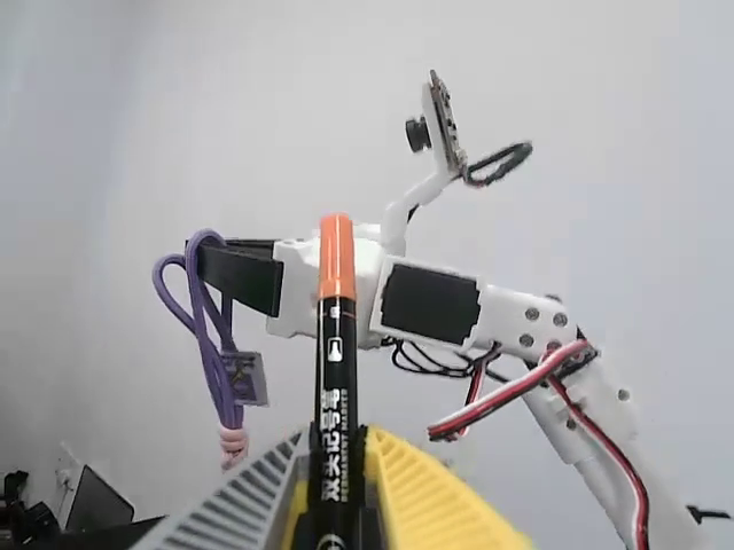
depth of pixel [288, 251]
27.9 centimeters
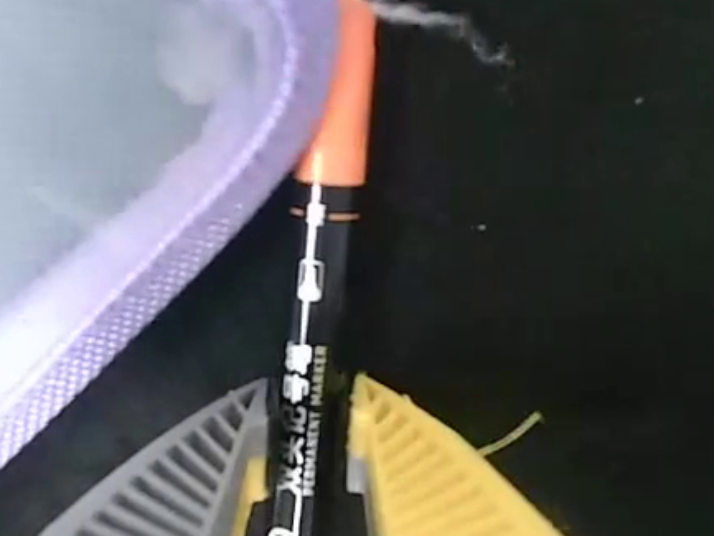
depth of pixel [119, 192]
15.1 centimeters
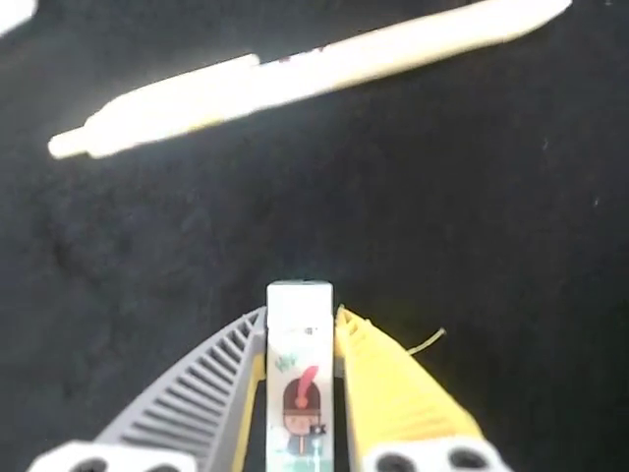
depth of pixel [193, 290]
20.1 centimeters
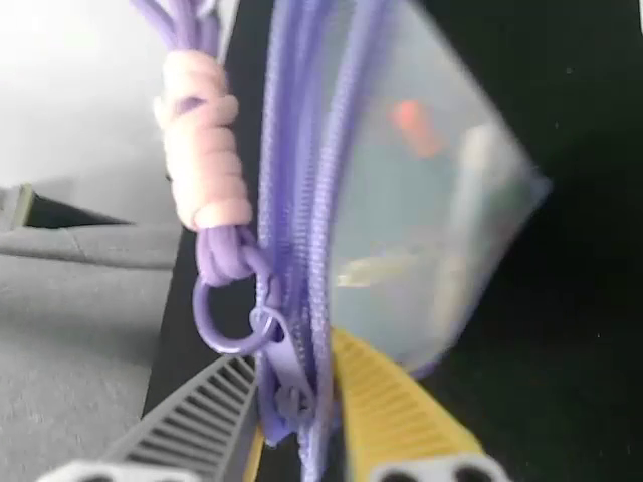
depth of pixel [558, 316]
25.6 centimeters
